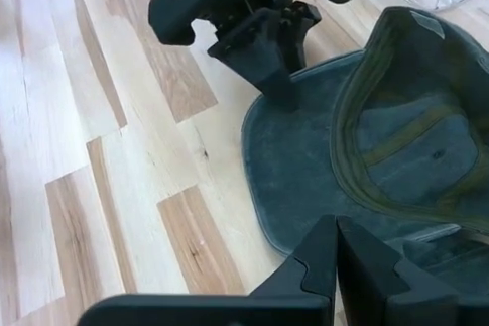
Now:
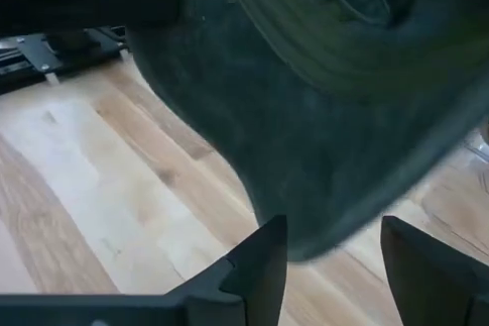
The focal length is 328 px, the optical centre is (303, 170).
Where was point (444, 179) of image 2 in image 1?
out of view
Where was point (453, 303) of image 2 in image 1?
on the gripper
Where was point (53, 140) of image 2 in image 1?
out of view
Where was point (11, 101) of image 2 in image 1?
out of view
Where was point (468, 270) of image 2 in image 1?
on the gripper
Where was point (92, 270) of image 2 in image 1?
[190, 68]
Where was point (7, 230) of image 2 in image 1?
[135, 33]
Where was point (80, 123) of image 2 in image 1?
out of view
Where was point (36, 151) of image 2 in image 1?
out of view
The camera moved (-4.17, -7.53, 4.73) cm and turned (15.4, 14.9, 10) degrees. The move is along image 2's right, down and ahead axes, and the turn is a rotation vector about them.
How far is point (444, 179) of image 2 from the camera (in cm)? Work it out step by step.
Match in image 1: out of view, so can't triangulate
Estimated depth ~ 37.5 cm
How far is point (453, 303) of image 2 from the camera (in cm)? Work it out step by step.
Match in image 1: it moves with the camera, so can't triangulate
Estimated depth ~ 6.4 cm
